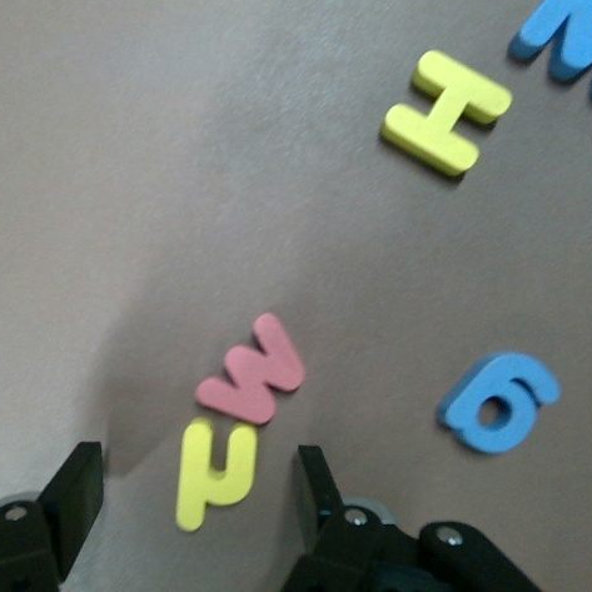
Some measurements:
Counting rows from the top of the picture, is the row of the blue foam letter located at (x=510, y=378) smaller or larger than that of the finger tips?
Smaller.
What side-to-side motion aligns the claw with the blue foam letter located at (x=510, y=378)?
0.098 m right.
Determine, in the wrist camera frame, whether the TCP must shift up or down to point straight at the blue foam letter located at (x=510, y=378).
Up.
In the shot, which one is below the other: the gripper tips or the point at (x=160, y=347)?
The gripper tips.
